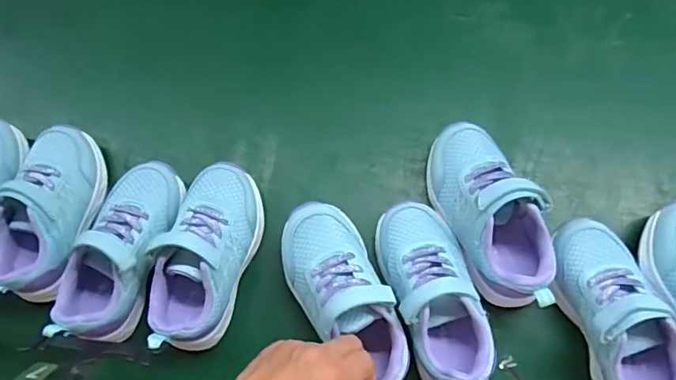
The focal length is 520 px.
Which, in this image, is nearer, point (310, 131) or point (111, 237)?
point (111, 237)

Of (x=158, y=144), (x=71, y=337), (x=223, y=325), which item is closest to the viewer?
(x=71, y=337)

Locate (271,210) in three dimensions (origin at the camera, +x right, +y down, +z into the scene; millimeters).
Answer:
(-63, 20, 490)

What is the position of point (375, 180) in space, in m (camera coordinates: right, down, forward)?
(0.036, -0.009, 0.497)

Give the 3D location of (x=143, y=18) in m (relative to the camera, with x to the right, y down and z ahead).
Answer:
(-0.219, -0.193, 0.580)

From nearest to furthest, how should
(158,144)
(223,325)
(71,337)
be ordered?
(71,337) → (223,325) → (158,144)

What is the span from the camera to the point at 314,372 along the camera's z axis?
33.5 centimetres

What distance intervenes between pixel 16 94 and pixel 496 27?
20.14 inches

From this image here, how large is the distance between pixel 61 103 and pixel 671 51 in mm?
632

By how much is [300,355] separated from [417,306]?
0.100 meters

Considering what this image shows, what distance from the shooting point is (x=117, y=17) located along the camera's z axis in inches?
22.73

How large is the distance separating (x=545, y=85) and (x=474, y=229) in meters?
0.187

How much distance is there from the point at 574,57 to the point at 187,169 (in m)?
0.403

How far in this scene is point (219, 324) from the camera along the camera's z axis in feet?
1.455

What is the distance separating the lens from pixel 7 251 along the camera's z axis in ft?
1.497

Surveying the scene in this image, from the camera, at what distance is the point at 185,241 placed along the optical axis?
418 millimetres

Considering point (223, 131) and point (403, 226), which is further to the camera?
point (223, 131)

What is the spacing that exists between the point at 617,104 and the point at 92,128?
52.7 cm

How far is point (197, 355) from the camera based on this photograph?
44.3cm

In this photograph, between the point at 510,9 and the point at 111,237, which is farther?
the point at 510,9

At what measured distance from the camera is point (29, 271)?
44.2 cm

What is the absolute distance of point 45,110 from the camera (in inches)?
21.04

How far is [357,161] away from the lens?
507mm
